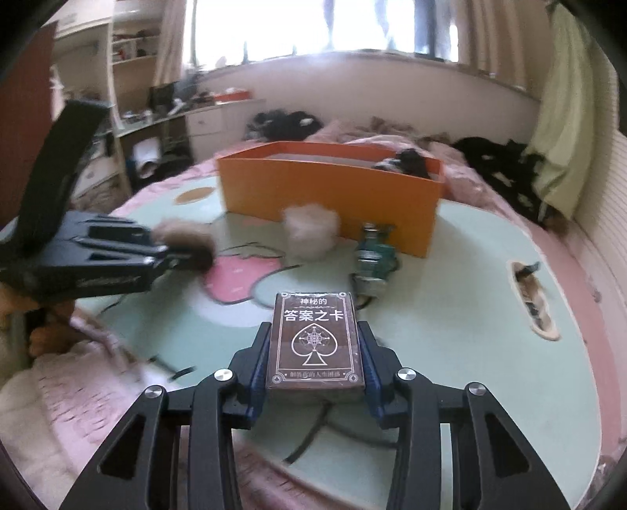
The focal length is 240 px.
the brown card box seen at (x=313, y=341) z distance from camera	9.9 cm.
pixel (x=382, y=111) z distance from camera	101.8 cm.
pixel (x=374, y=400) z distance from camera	7.2 cm.
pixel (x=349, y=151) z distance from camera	29.1 cm.
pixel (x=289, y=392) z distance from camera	8.5 cm.
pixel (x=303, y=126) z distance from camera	111.0 cm.
